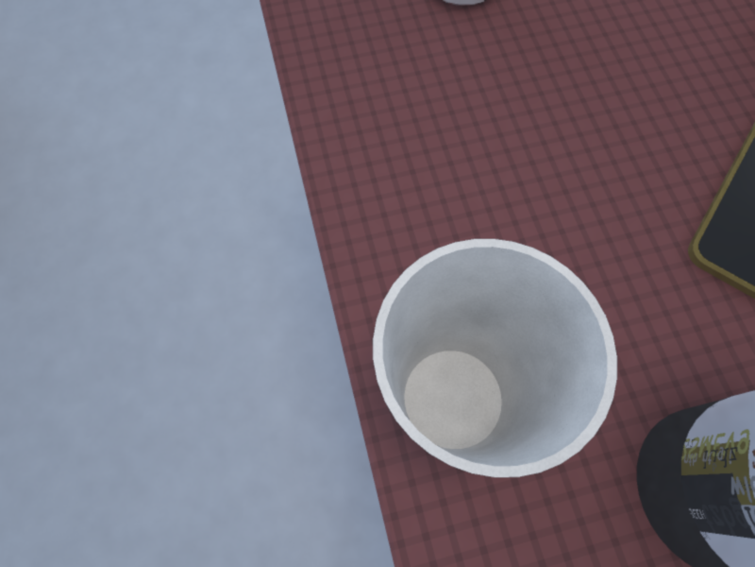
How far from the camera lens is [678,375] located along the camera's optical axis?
0.268 metres

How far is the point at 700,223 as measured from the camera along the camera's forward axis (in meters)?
0.297

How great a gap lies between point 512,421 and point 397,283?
0.100 m

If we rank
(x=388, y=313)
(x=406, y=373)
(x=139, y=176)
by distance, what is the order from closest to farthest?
(x=388, y=313), (x=406, y=373), (x=139, y=176)

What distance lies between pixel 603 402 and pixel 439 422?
107mm

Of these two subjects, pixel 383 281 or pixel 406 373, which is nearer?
pixel 406 373

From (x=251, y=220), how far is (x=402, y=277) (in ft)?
3.532

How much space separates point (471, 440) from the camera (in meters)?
0.252

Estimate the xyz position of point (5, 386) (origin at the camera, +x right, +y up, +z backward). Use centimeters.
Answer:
(-75.7, -20.8, -106.4)

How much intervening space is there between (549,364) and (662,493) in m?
0.083

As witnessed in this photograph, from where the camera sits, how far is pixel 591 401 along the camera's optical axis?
0.167 m

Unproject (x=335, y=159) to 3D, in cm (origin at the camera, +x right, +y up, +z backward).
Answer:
(-2.5, 7.5, -31.6)

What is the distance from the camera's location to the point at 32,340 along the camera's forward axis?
1.098 m

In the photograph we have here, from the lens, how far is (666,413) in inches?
10.26

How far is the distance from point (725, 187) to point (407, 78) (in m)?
0.200

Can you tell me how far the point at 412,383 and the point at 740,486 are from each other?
0.137 metres

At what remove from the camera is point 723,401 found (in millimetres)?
219

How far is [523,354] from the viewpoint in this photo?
22.7cm

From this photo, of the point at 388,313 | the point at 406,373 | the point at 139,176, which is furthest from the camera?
the point at 139,176

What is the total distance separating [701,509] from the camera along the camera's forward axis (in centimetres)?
20.0

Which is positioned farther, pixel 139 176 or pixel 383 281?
pixel 139 176

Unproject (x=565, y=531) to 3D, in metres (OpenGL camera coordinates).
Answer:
(0.087, -0.114, -0.241)

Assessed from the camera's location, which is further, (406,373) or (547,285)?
(406,373)
